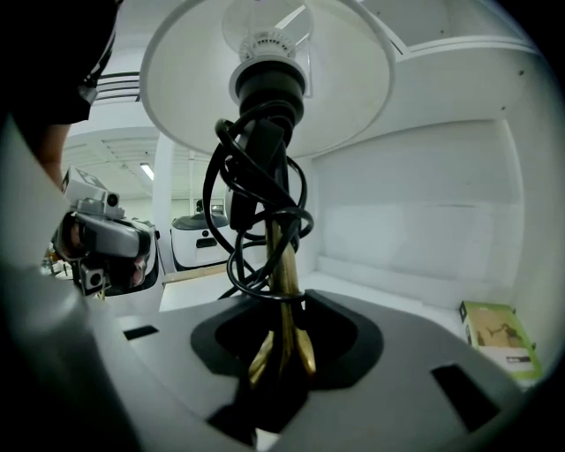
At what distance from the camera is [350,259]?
43.7 centimetres

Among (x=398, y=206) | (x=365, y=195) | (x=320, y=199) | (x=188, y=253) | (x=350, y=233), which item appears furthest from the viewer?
(x=188, y=253)

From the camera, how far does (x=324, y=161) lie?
1.626 feet

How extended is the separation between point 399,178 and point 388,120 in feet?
0.534

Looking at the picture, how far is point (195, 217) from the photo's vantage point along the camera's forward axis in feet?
3.078

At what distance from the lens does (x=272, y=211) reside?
0.096m

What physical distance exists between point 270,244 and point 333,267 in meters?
0.453

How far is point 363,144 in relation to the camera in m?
0.366

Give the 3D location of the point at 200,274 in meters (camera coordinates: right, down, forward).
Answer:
(-0.514, 0.311, 0.708)

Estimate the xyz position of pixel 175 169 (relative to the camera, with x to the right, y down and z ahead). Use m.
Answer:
(-2.936, -1.459, 2.829)

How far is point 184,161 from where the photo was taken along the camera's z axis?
2575mm

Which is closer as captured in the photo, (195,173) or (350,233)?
(350,233)

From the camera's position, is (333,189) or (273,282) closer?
(273,282)

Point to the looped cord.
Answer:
[230, 220]

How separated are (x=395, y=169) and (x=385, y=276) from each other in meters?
0.319

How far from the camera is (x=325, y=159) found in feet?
1.611

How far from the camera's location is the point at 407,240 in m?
0.295

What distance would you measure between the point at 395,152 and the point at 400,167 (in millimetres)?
49
